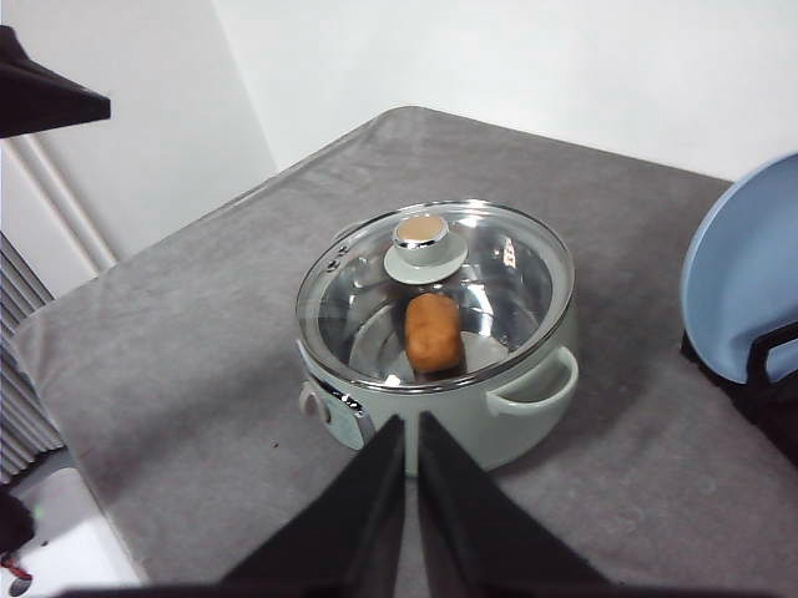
Imagine someone sliding the potato over to the blue plate at pixel (741, 262). Right or left, in the image?
Right.
With the gripper camera view in mind, would the potato be narrower than 8 cm? Return a boolean.
True
